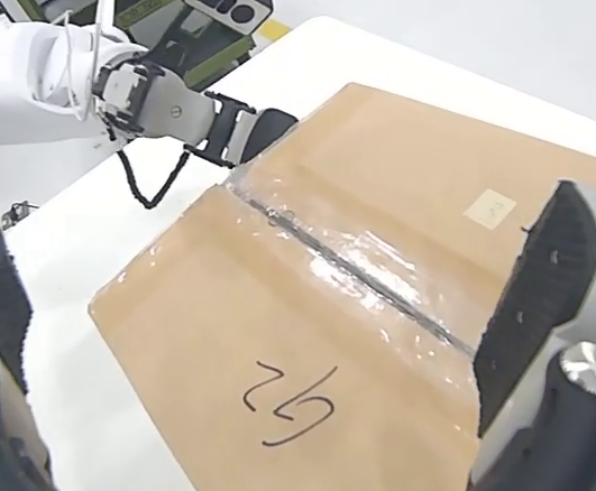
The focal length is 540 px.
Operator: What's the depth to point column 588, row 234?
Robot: 86 millimeters
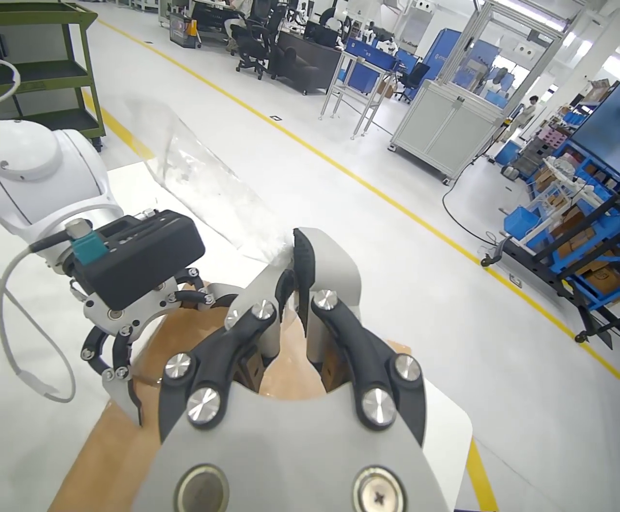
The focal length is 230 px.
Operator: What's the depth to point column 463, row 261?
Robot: 1876 millimeters
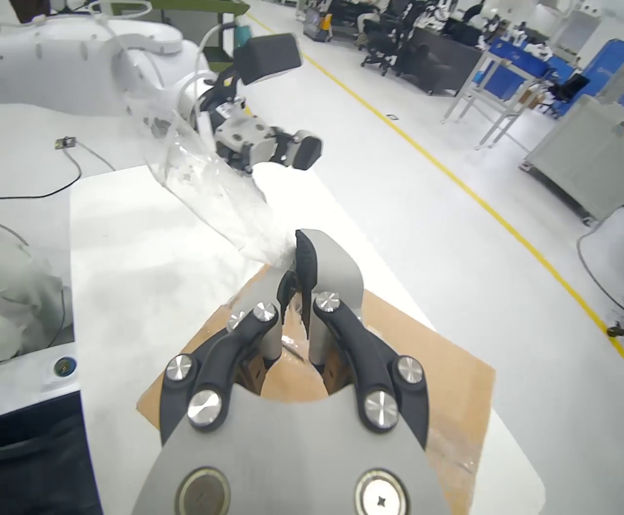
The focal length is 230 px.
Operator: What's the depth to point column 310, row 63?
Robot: 2861 millimeters
